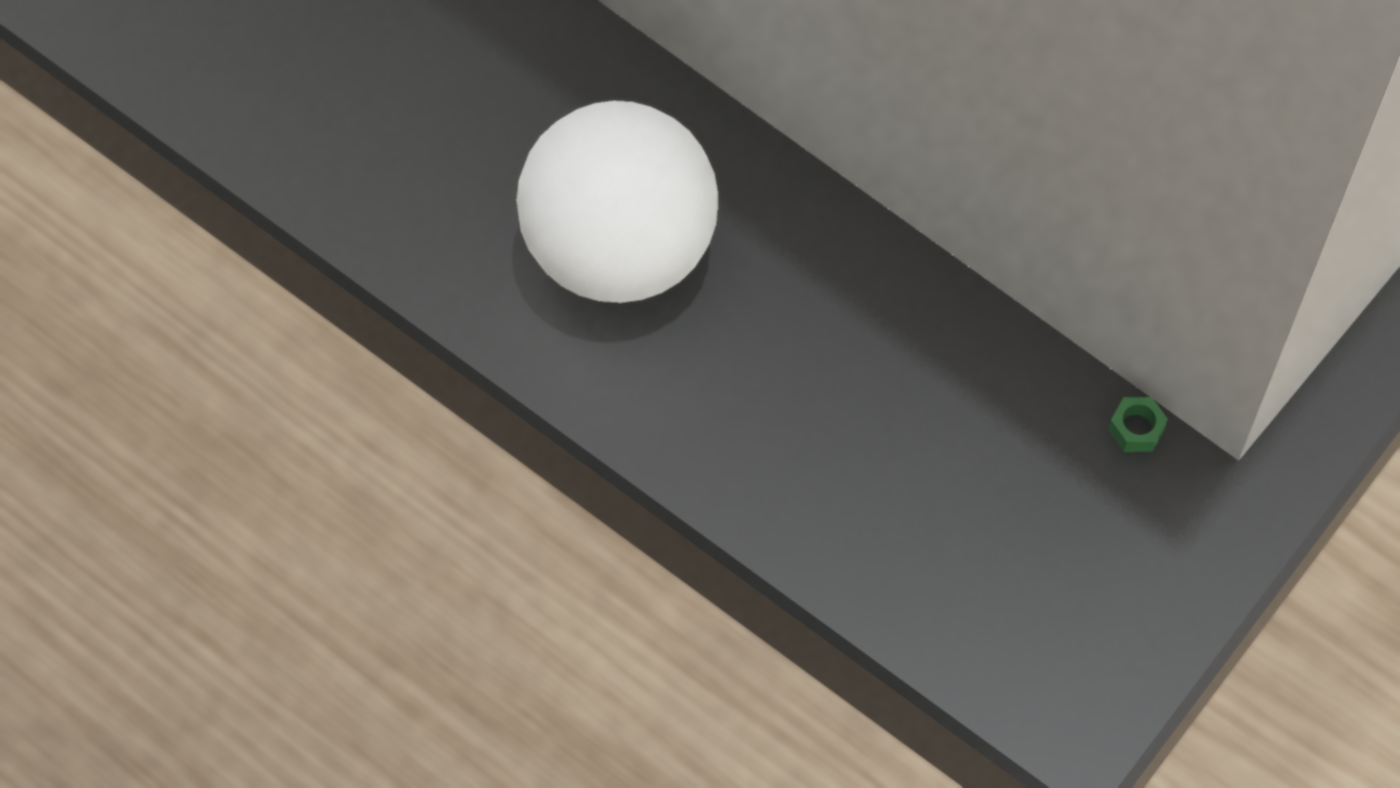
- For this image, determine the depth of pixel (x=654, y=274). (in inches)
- 22.1 inches.
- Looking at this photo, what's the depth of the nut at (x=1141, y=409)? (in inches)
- 22.5 inches.
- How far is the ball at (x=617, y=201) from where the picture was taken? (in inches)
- 21.7 inches.
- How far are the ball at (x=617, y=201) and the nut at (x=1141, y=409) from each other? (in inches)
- 4.4 inches.
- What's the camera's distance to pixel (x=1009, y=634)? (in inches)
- 21.8 inches.
